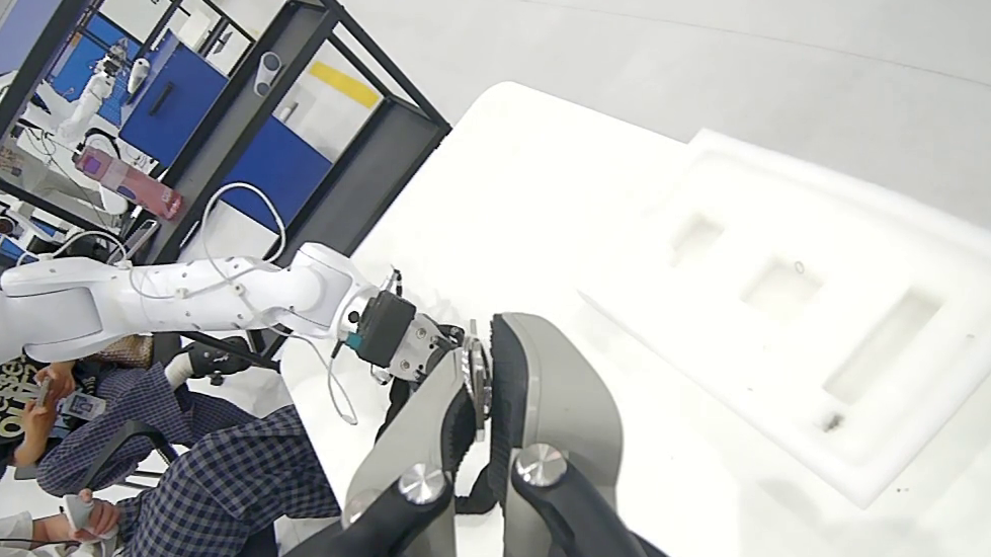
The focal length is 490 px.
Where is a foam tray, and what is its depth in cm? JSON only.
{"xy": [836, 309], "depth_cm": 36.0}
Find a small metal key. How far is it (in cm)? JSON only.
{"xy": [477, 374], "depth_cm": 11.8}
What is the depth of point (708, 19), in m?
1.374
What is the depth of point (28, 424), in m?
1.226
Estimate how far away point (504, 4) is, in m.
2.030
